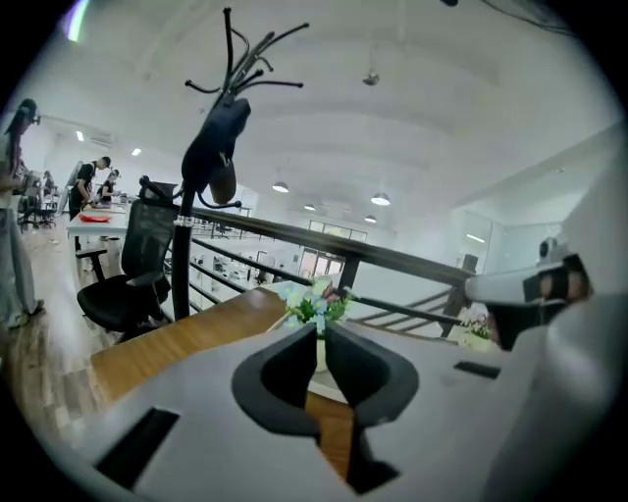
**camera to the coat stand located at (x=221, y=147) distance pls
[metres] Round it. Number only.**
0.25

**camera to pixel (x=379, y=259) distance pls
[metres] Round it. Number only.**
0.56

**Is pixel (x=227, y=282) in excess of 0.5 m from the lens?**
yes

